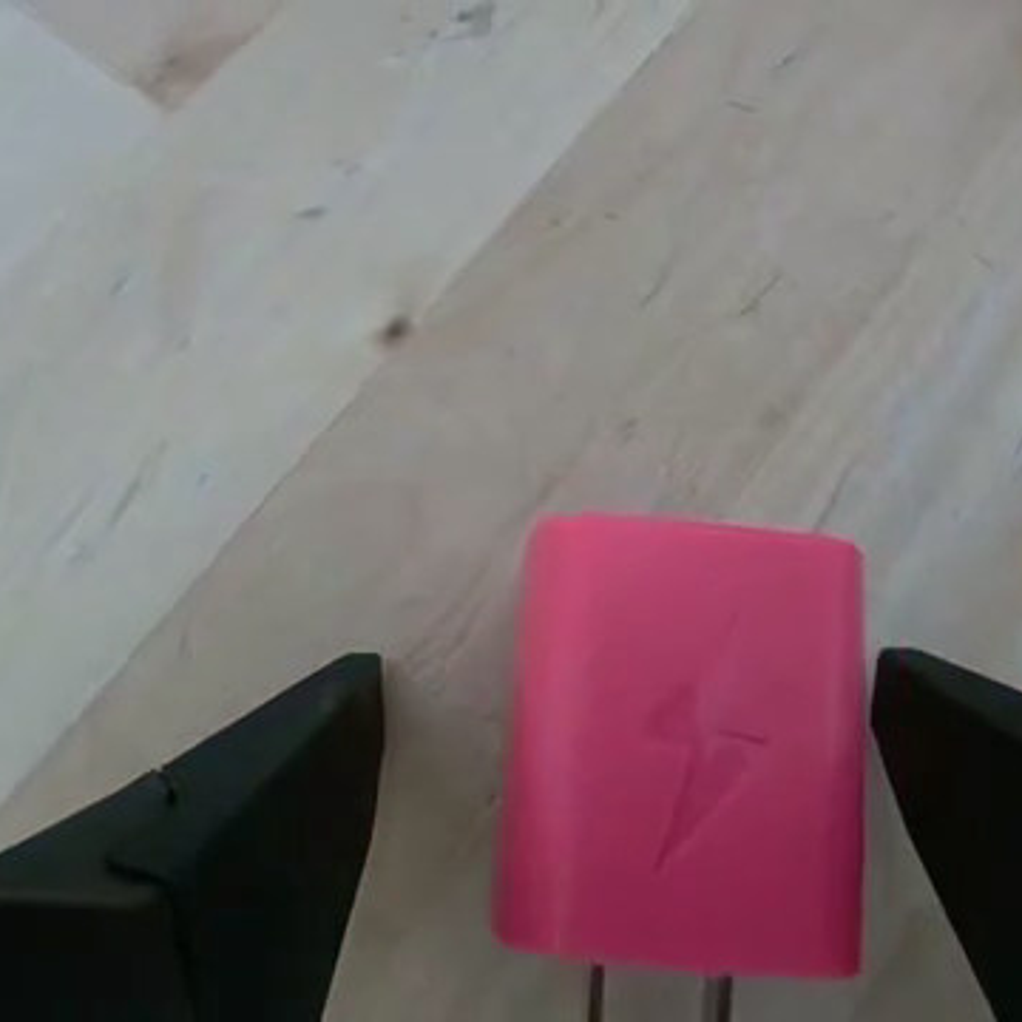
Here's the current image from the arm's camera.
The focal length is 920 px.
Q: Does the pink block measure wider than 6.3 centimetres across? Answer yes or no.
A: No.
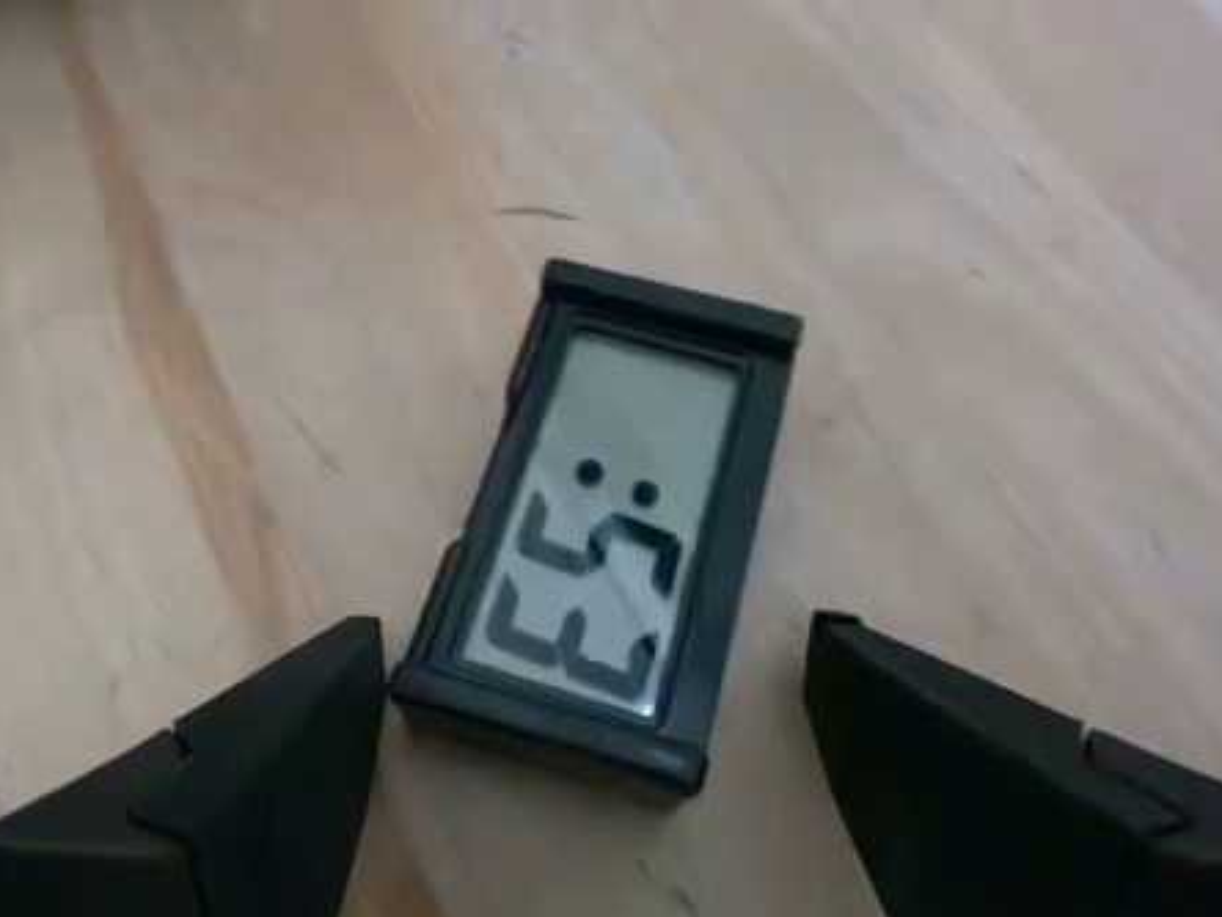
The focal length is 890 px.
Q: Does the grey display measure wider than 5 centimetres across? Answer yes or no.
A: No.
